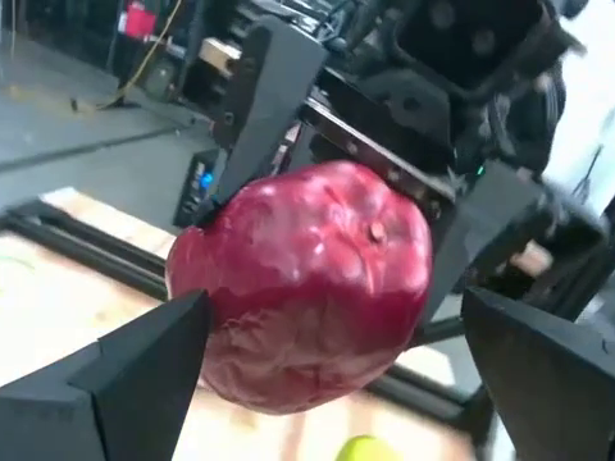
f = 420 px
Which has more distance from the camera: the spot at x=454, y=168 or the spot at x=497, y=333?
The spot at x=454, y=168.

Please tell me the depth of the spot at x=136, y=123 as seen from the camera. No need to be exact.
4.1 metres.

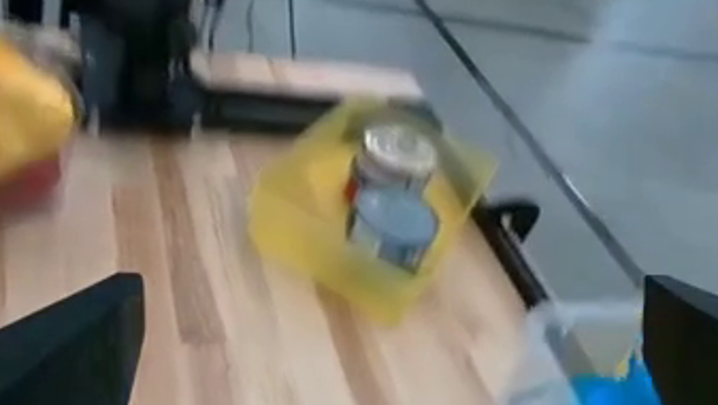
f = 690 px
Which has more distance from the camera: the spot at x=150, y=58 or the spot at x=297, y=391?
The spot at x=150, y=58.

Please tell me the depth of the spot at x=120, y=124 as seen from the camera. No need to be exact.
0.7 metres.

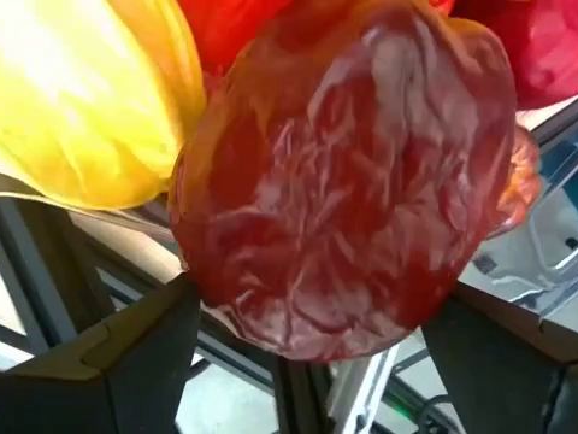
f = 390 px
Which has more distance from the camera: the spot at x=152, y=58 or the spot at x=200, y=28?
The spot at x=200, y=28.

Please tell me the depth of the spot at x=18, y=294 as seen from the camera. No need to be exact.
0.1 metres.

